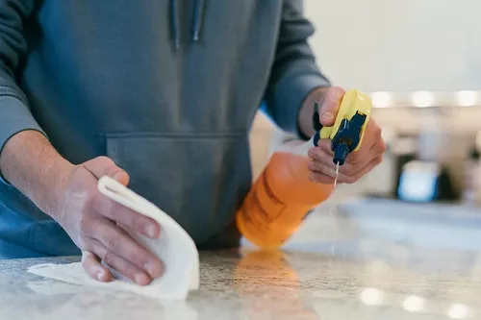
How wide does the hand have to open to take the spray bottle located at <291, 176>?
10 cm
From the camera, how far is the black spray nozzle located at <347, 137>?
115 cm
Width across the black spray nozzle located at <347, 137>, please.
3 cm
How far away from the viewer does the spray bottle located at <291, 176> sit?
136 cm
